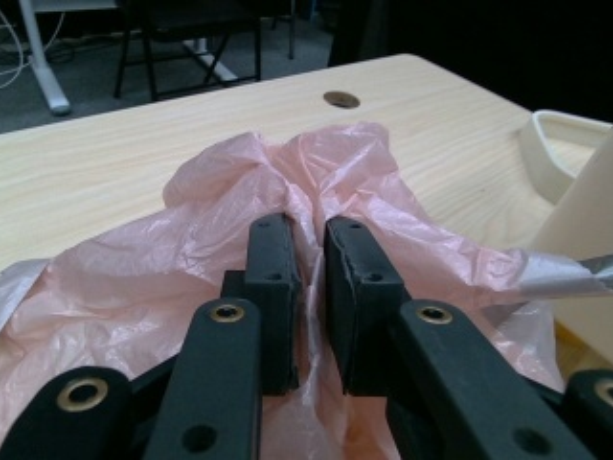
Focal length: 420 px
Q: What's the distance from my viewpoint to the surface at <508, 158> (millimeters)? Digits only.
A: 518
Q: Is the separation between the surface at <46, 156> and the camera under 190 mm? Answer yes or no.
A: No
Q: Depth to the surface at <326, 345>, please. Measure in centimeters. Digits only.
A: 9
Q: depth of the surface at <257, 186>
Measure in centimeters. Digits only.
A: 13
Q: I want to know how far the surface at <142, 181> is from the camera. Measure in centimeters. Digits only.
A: 37
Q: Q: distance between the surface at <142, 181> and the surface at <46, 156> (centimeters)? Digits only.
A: 10
